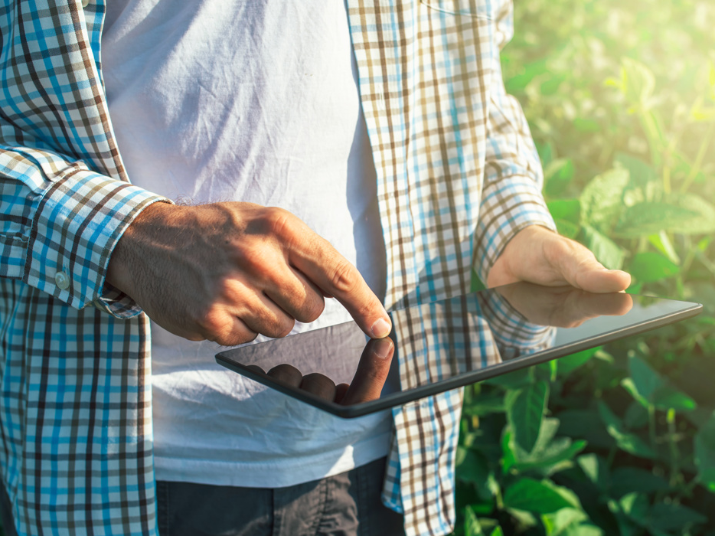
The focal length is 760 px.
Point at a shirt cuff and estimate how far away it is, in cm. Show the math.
Pixel: (82, 237)
Endpoints: (69, 303), (96, 173)
Size in pixels = √((96 - 69)² + (303 - 173)²) = 133 px
Physical size ≈ 7.3 cm
Distance from the camera = focal length × physical size / size in pixels = 760 × 7.3 / 133 = 41.7 cm
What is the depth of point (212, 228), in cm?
39.6
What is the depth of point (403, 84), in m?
0.54
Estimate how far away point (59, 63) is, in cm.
43.2
